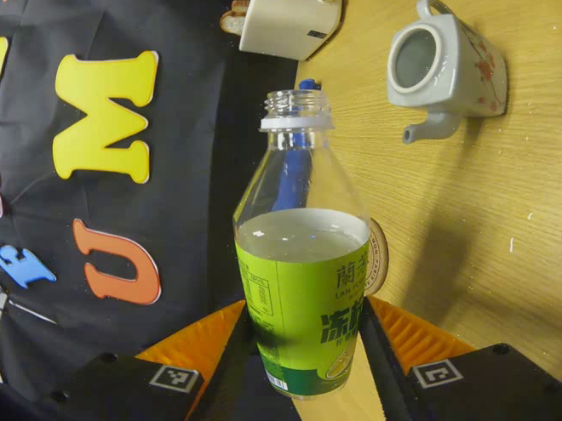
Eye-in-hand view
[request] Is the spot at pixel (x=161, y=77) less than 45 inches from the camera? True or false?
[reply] True
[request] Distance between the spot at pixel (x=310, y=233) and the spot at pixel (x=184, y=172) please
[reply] Around 22.6 inches, point to point.
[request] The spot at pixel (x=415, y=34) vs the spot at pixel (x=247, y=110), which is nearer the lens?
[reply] That's the spot at pixel (x=415, y=34).
